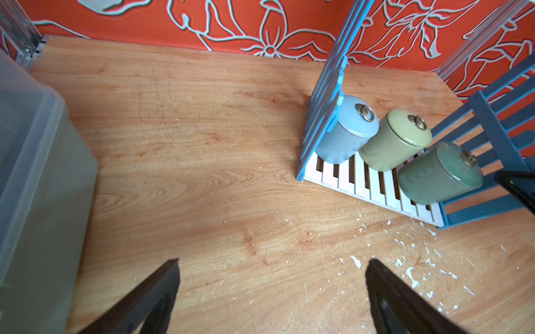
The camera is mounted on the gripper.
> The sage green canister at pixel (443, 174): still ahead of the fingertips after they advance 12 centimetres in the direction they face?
yes
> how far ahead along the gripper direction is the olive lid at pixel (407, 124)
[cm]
24.1
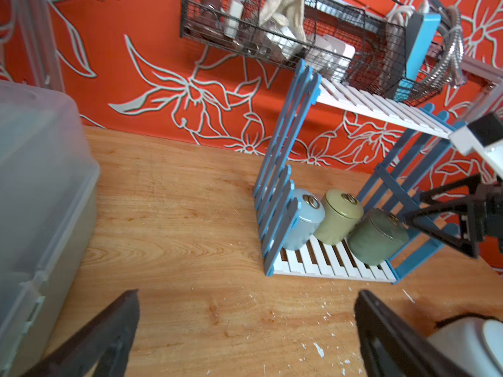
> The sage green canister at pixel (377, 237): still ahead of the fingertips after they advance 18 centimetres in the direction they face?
yes
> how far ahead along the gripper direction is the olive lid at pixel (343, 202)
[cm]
29.3
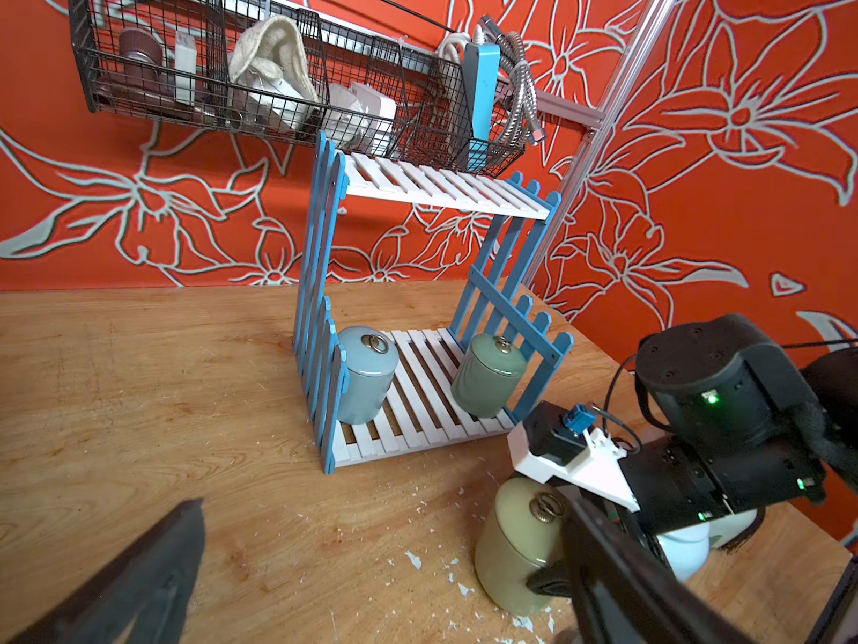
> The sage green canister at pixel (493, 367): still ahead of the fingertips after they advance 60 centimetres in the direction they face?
no
